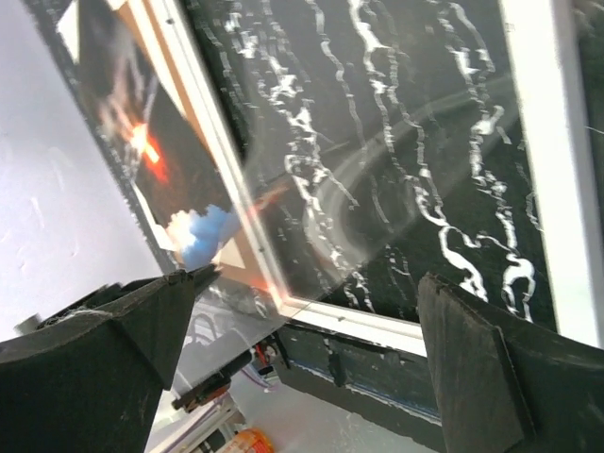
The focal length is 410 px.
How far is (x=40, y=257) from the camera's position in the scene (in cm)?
77.5

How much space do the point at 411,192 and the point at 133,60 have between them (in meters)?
0.423

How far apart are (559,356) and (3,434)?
0.089 m

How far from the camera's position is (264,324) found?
615 millimetres

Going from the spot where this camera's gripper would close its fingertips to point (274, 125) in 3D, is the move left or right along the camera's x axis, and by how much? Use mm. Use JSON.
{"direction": "left", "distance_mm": 26}

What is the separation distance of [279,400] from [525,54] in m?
0.671

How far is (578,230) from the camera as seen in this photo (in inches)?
8.06

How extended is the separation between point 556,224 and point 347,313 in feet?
0.763

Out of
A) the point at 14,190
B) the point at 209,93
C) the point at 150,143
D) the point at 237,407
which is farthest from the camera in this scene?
the point at 237,407

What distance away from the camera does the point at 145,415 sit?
0.109 meters

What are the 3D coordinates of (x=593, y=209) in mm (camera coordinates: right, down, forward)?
(156, -9, 209)

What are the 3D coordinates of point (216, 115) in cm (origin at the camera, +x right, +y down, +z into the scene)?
(-8.7, -11.3, 42.5)

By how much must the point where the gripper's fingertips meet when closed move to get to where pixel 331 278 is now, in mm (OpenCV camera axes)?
(31, 36, 284)

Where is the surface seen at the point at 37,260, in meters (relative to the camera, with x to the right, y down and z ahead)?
(-0.486, 0.064, 0.773)

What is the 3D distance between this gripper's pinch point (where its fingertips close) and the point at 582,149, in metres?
0.163

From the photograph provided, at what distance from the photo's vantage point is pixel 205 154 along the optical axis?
0.508 metres

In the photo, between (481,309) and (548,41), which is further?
(548,41)

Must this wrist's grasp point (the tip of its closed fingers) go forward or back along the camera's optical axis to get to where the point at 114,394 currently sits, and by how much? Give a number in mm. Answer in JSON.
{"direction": "back", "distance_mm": 56}

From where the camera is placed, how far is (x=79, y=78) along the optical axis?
2.341 ft

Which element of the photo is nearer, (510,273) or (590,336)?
(590,336)

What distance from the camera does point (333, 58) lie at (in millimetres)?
305

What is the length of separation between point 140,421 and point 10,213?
80.5 centimetres

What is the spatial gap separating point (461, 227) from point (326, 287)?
195mm

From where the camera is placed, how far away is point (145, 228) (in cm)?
82.8

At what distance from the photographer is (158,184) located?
66.8 cm

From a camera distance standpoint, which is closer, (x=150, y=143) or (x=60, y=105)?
(x=150, y=143)

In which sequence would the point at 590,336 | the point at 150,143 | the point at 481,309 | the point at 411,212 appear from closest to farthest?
the point at 481,309 → the point at 590,336 → the point at 411,212 → the point at 150,143
